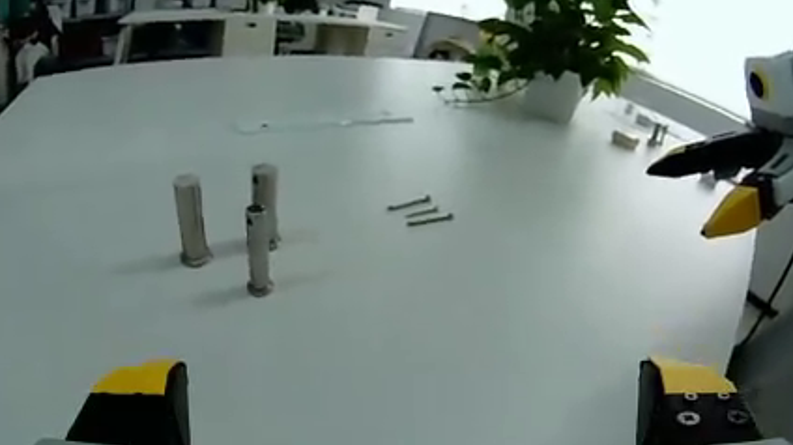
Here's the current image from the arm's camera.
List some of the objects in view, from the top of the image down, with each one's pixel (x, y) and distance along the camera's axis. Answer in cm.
1. white desk: [240, 32], 258.0 cm
2. metal cylindrical pin: [264, 176], 26.5 cm
3. metal cylindrical pin: [257, 219], 22.3 cm
4. metal cylindrical pin: [195, 251], 25.3 cm

